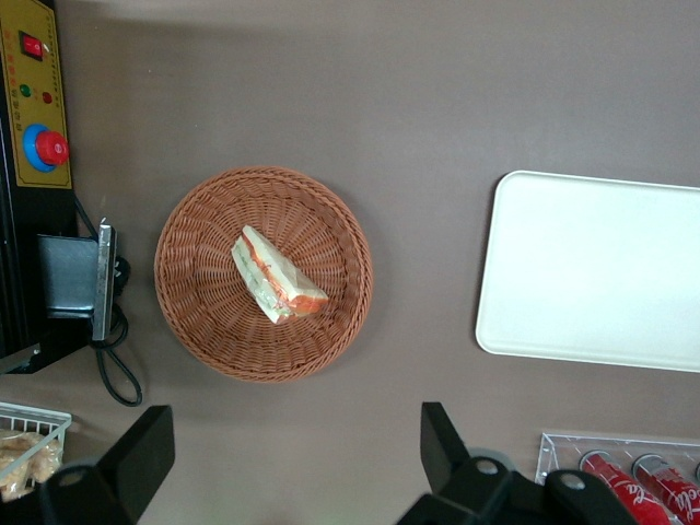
Could you tell me how far apart the round reddish-brown basket located at [196, 317] and the red button located at [51, 149] really are?

About 27.7 cm, straight-line.

Can you tell me whether the red button located at [51, 149] or the cream tray located at [596, 268] is closer to the camera?

The red button is nearer.

How far into the scene is point [584, 160], counting from the camera?

I'd say 58.9 cm.

What's the distance between the cream tray located at [596, 268] and the sandwich located at [277, 277]?

Looks like 45.5 cm.

